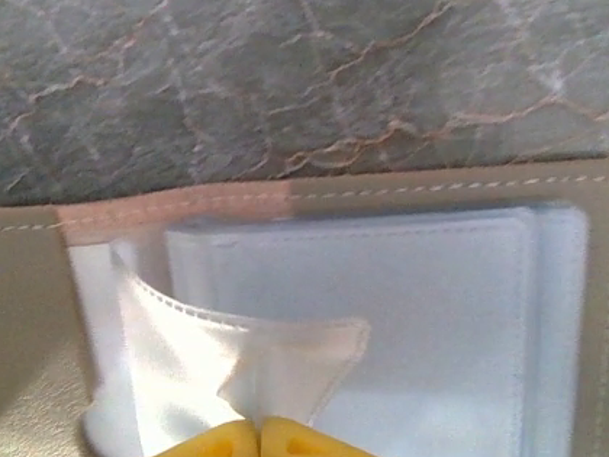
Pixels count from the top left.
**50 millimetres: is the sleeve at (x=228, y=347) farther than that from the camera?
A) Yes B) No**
A)

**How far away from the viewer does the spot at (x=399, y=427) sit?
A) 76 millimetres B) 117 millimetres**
B)

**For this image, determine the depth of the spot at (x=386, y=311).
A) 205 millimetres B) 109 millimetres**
B)

